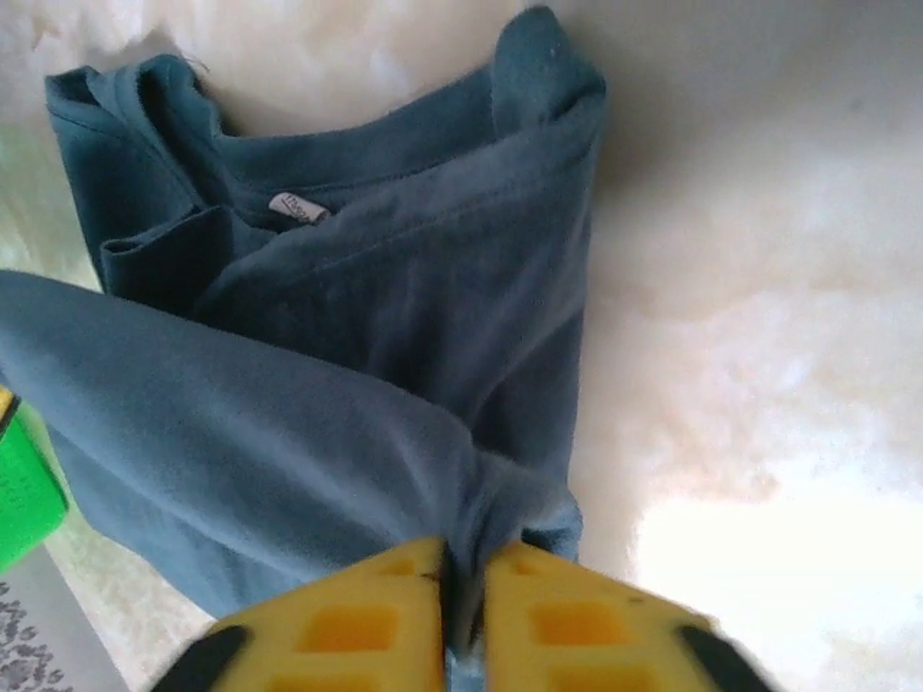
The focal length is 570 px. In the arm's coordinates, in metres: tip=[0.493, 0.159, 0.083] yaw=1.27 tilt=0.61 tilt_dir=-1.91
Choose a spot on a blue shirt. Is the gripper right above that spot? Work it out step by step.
Blue shirt: pixel (391, 289)
Where the gripper would land: (621, 393)
Error right in the image ≈ -0.058 m
Error up in the image ≈ 0.024 m
Image right, in the arm's axes = (cos(yaw), sin(yaw)) = (cos(1.27), sin(1.27)) = (0.296, 0.955)
Image up, in the arm's axes = (-sin(yaw), cos(yaw)) = (-0.955, 0.296)
Move = error right × image right + error up × image up = -0.058 × (0.296, 0.955) + 0.024 × (-0.955, 0.296) = (-0.040, -0.048) m
New position = tip + move = (0.493, 0.159) + (-0.040, -0.048) = (0.453, 0.111) m
Length of the move = √((-0.040)² + (-0.048)²) = 0.062 m
Lined up (within 0.02 m)? 0.062 ≥ 0.02, so no
